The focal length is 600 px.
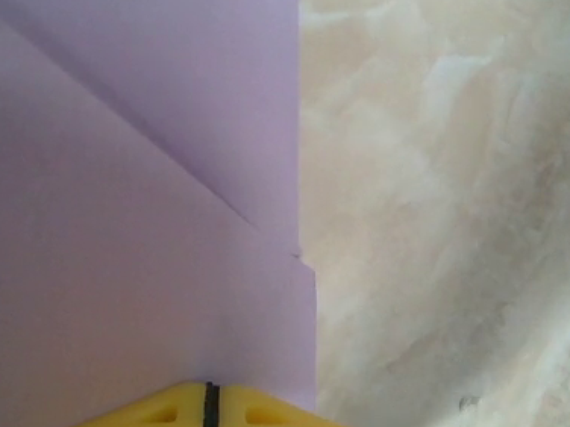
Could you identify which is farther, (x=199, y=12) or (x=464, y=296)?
(x=464, y=296)

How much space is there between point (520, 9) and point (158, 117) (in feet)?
0.298

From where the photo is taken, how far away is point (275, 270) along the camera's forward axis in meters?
0.093

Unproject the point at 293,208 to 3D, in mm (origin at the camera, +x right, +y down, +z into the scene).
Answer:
(1, -1, 94)

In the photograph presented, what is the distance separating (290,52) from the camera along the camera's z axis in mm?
83

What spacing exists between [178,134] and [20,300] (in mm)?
27

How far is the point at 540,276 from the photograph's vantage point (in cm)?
19.1

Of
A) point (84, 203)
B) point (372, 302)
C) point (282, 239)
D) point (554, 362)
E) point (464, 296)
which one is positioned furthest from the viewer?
point (554, 362)

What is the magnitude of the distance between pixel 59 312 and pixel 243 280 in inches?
1.16

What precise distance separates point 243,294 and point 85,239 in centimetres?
2.9

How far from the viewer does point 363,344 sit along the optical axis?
4.94 inches

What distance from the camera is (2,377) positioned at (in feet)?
0.210

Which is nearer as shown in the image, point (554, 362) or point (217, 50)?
point (217, 50)

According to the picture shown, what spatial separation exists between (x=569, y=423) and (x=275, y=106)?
0.261m

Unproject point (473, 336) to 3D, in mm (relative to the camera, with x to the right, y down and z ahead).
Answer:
(50, 33, 168)

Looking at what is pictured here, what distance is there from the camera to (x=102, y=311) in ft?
0.234

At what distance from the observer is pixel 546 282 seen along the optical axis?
19.6 cm

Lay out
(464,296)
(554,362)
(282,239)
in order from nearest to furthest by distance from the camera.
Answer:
(282,239), (464,296), (554,362)

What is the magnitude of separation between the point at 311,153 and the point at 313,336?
3.3 centimetres

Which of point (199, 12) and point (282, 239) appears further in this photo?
point (282, 239)

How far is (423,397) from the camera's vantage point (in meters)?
0.157

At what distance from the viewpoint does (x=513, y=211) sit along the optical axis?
15.9cm

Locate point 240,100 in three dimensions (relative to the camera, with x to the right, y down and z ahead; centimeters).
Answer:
(-0.6, -1.5, 7.8)
